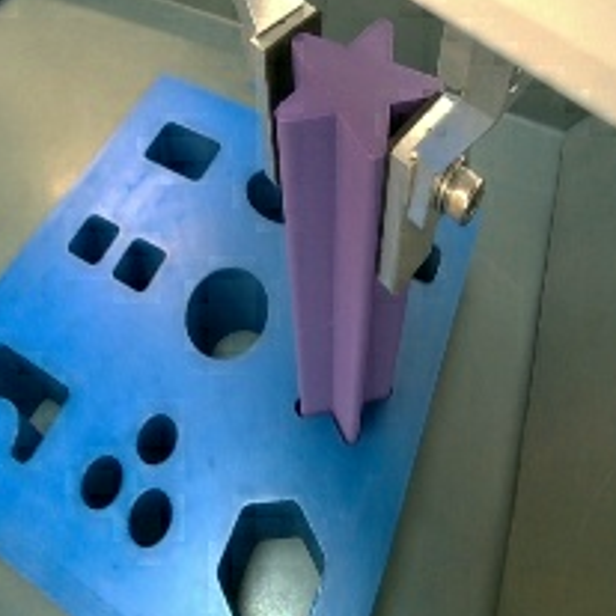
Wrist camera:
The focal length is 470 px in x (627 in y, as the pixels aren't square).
the peg @ 334,251 distance from lens: 5.8 inches
the block @ 334,507 → the spot at 96,477 length: 4.4 inches
the spot at 281,284 camera range: 9.9 inches
the spot at 474,557 depth (from camera): 9.4 inches
camera depth of the block @ 334,507: 8.0 inches
camera depth of the spot at 81,209: 11.0 inches
